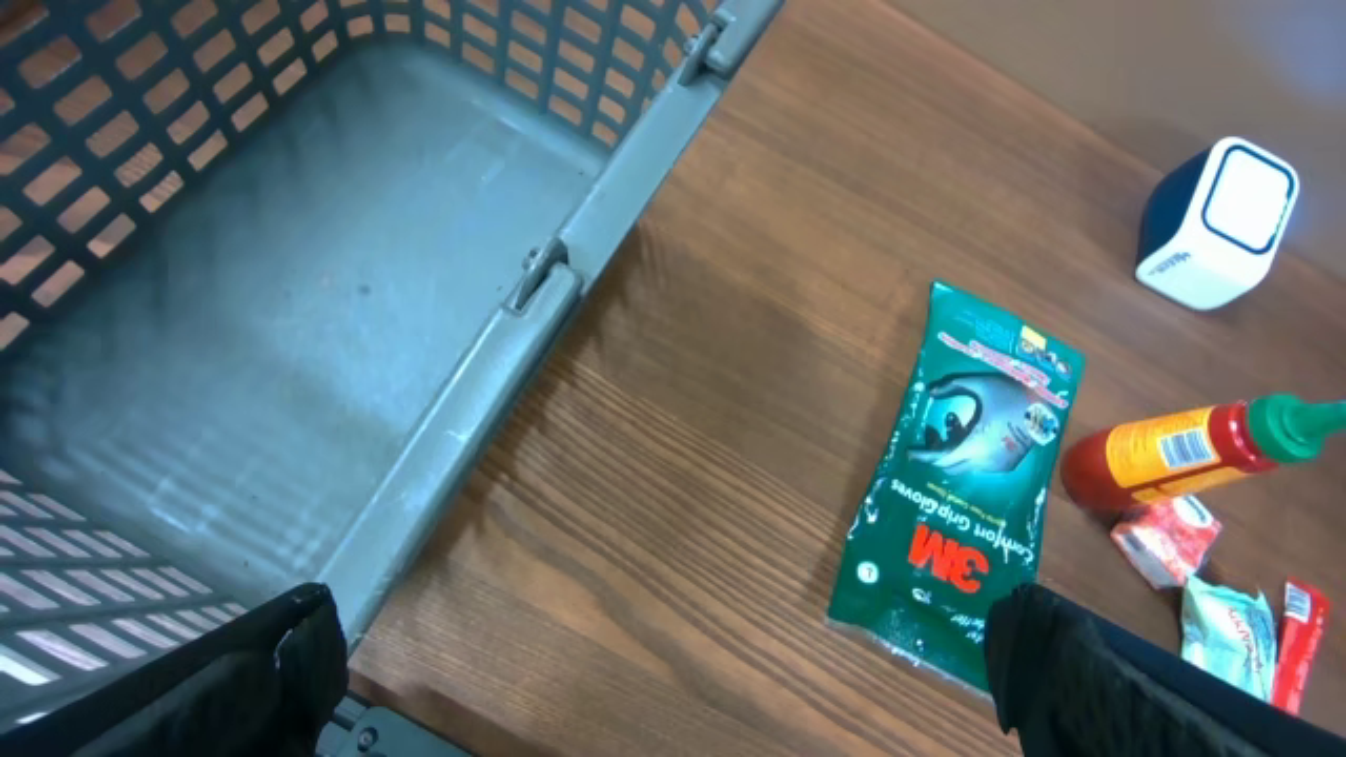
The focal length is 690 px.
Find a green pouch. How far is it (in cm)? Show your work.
Pixel: (947, 528)
Opposite edges: (882, 459), (1043, 514)
Span in the image = √((1043 - 882)² + (514 - 459)²) = 170 px
Real span ≈ 12.7 cm
Distance from the camera = focal length · real span / span in the image = 690 · 12.7 / 170 = 51.5 cm
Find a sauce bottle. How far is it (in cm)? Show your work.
Pixel: (1157, 459)
Opposite edges: (1194, 410), (1216, 485)
Span in the image = √((1216 - 1194)² + (485 - 410)²) = 78 px
Real span ≈ 4.9 cm
Distance from the camera = focal length · real span / span in the image = 690 · 4.9 / 78 = 43.3 cm
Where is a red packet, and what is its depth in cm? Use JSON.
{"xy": [1307, 602], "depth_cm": 53.3}
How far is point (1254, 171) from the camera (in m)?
0.584
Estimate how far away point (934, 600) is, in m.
0.454
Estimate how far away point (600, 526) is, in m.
0.436
